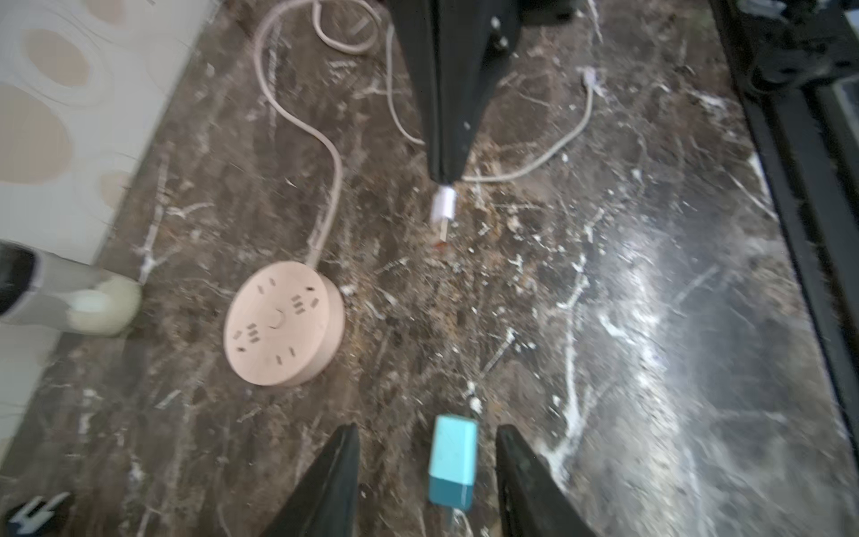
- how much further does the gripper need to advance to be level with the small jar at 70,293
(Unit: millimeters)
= 184
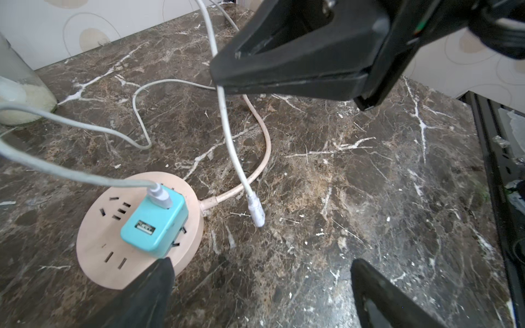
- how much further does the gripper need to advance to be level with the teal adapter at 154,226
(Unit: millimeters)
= 30
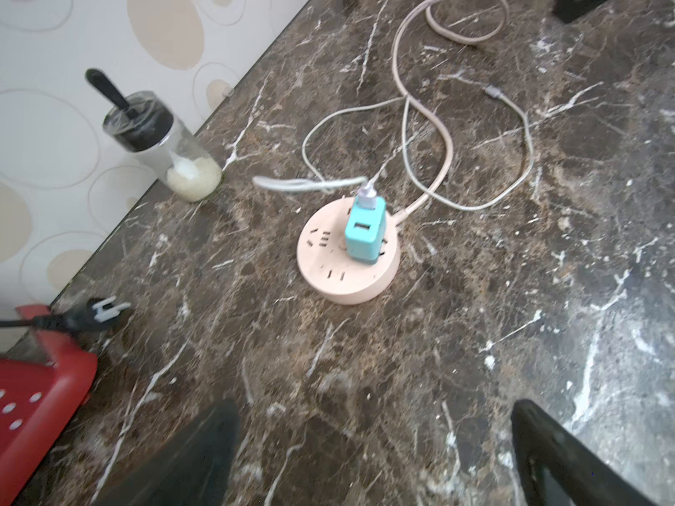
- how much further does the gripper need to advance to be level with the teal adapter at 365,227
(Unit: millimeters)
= 144
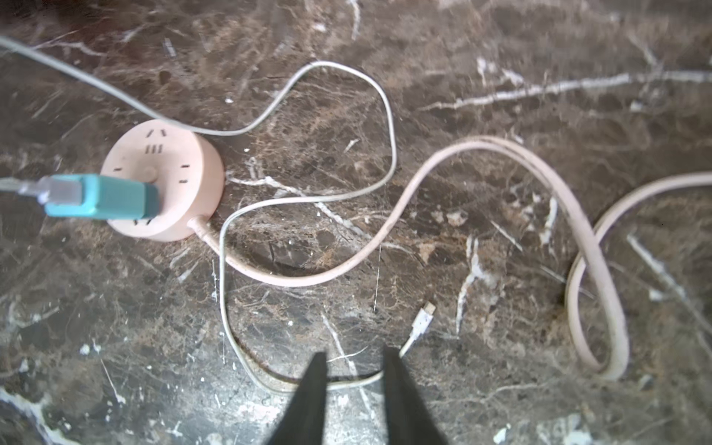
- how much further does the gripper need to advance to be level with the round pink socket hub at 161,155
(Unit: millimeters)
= 154
